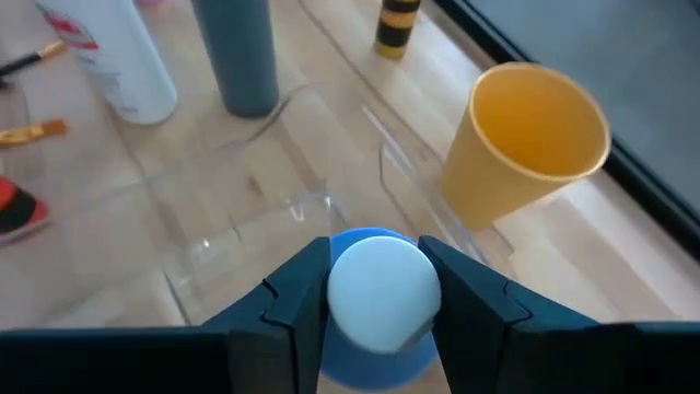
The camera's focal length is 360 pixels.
(1) how much deeper in the frame is the spot at pixel (x=685, y=236) than the spot at pixel (x=317, y=257)
Options: 40.0 centimeters | 20.0 centimeters
Solution: 20.0 centimeters
(2) When you look at this picture and think about how far things are from the camera, which would you say is nearer, the spot at pixel (x=356, y=115) or the spot at pixel (x=199, y=303)?
Options: the spot at pixel (x=356, y=115) | the spot at pixel (x=199, y=303)
Solution: the spot at pixel (x=199, y=303)
(3) How far away does the spot at pixel (x=258, y=105) sit from the point where this was shot?
Options: 16.4 centimeters | 29.5 centimeters | 53.2 centimeters | 9.1 centimeters
Solution: 29.5 centimeters
(4) Does the spot at pixel (x=464, y=347) appear deeper in the image than the spot at pixel (x=363, y=236)?
Options: Yes | No
Solution: No
